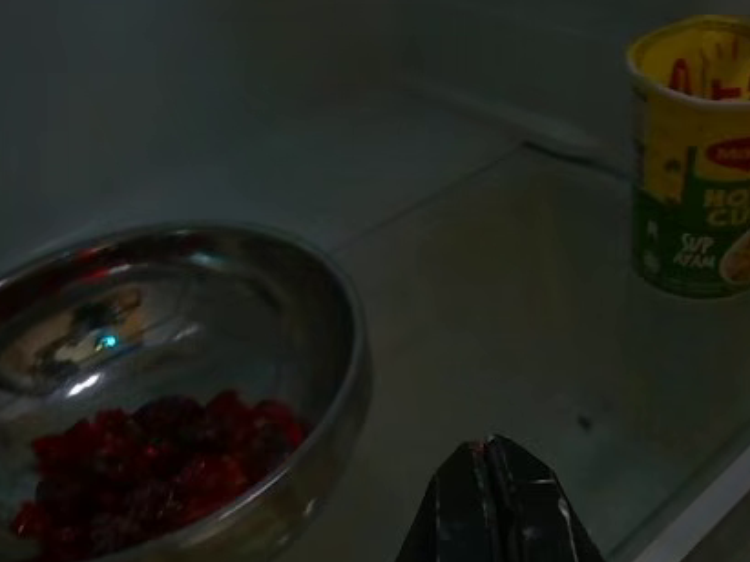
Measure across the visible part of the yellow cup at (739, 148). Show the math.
Actual size ~ 12.3 cm
Endpoints: (739, 19), (739, 291)
Size in pixels = 291 - 19 = 272 px
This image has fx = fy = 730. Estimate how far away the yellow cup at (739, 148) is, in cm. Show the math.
Distance = focal length * actual size / size in pixels = 730 * 12.3 / 272 = 33.0 cm
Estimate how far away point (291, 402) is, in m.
0.291
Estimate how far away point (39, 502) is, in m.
0.265
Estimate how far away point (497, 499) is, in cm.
8.7
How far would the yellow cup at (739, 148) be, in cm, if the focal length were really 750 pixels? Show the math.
Distance = focal length * actual size / size in pixels = 750 * 12.3 / 272 = 33.9 cm
